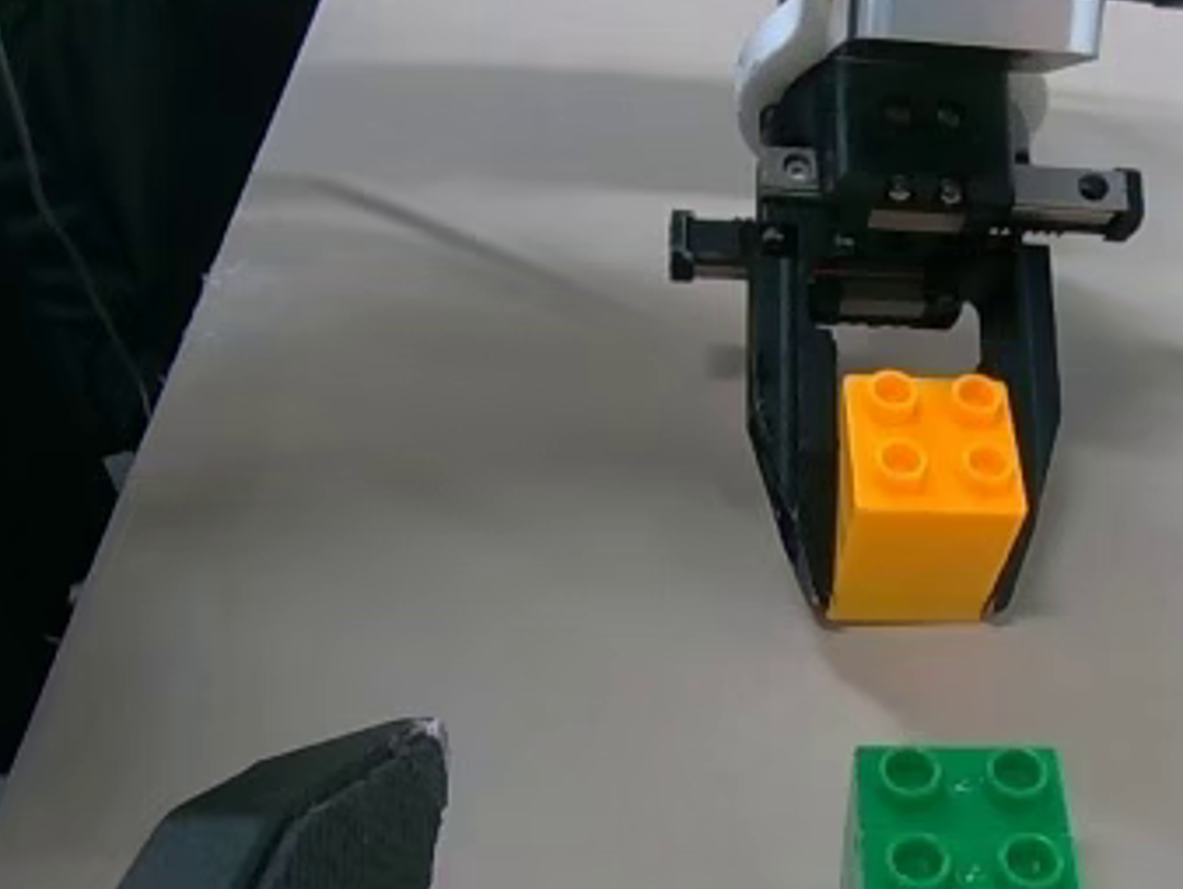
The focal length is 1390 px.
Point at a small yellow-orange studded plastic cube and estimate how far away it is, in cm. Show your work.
Location: (932, 505)
Endpoints: (924, 621), (934, 380)
Span in the image = √((934 - 924)² + (621 - 380)²) = 241 px
Physical span ≈ 4.5 cm
Distance = focal length · physical span / span in the image = 1390 · 4.5 / 241 = 26.0 cm
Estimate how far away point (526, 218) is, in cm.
36.0
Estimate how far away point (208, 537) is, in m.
0.28
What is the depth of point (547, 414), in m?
0.31
